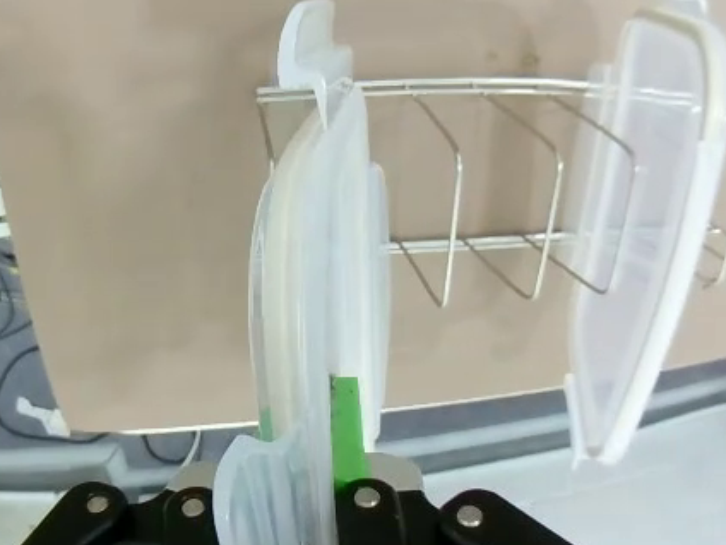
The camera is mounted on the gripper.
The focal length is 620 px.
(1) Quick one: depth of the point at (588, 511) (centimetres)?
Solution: 150.5 cm
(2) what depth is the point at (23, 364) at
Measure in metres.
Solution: 1.299 m
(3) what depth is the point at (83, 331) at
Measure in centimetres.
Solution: 33.7 cm
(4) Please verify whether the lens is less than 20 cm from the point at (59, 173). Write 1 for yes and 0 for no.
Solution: 0
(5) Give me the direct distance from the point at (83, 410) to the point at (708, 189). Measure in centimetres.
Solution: 36.2 cm
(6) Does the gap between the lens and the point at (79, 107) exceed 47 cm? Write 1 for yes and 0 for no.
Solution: 0
